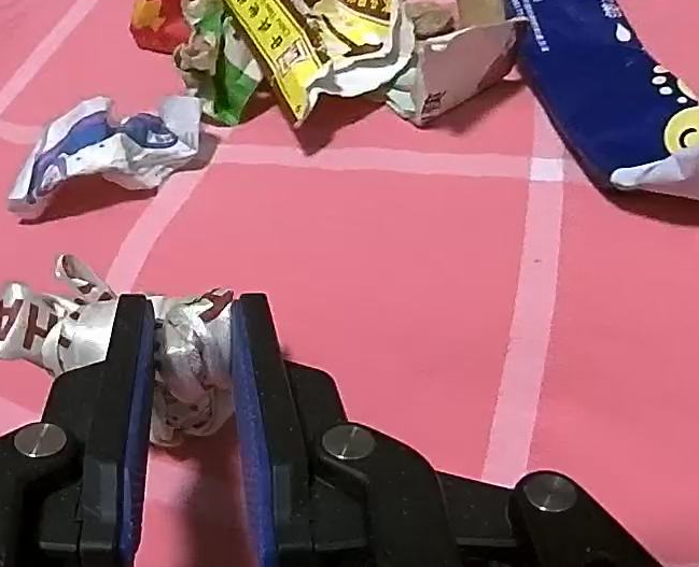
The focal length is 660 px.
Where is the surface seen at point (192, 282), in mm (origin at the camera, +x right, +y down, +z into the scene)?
(-41, 0, 172)

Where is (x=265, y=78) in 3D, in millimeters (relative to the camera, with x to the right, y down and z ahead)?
(-26, -66, 206)

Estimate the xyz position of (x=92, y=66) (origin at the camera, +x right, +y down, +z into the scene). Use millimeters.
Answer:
(-108, -91, 253)

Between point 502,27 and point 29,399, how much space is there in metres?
0.17

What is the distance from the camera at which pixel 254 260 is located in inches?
6.91

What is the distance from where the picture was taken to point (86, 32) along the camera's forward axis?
10.54 inches

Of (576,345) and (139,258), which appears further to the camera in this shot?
(139,258)

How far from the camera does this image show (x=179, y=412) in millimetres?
135

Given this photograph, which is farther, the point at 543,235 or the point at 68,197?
the point at 68,197

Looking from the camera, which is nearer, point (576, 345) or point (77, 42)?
point (576, 345)

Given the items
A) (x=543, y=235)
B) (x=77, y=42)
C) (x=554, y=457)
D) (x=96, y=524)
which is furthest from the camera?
(x=77, y=42)

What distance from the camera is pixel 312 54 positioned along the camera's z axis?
19.0 cm

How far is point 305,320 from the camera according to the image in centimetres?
16.4

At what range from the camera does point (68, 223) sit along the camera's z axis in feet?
0.64

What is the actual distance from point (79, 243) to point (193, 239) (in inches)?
1.47

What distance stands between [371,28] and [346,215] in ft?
0.25

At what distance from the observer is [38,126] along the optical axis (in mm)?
232

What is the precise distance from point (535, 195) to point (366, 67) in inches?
2.88

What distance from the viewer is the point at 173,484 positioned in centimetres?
14.5

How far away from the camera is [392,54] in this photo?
0.21m

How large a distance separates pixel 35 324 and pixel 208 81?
0.11 meters

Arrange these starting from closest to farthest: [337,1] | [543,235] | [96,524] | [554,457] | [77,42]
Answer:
[96,524]
[554,457]
[543,235]
[337,1]
[77,42]
